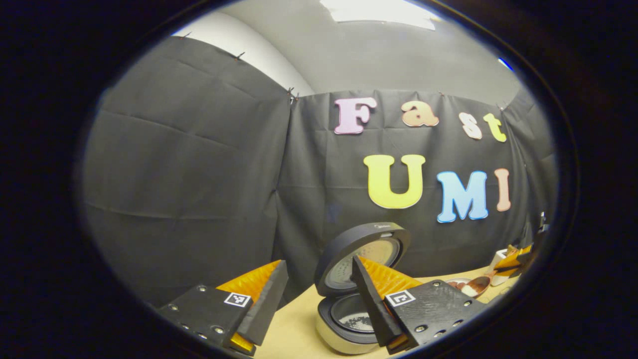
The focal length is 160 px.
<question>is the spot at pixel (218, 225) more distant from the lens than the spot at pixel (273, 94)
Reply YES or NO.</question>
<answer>NO</answer>
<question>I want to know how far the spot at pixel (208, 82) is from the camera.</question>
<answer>51 cm</answer>
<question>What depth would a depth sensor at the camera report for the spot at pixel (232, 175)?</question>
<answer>72 cm</answer>
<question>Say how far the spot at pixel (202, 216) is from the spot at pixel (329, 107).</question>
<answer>111 cm</answer>
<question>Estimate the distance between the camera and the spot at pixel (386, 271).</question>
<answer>11 cm</answer>
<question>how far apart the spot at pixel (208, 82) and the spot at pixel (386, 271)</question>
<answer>100 cm</answer>
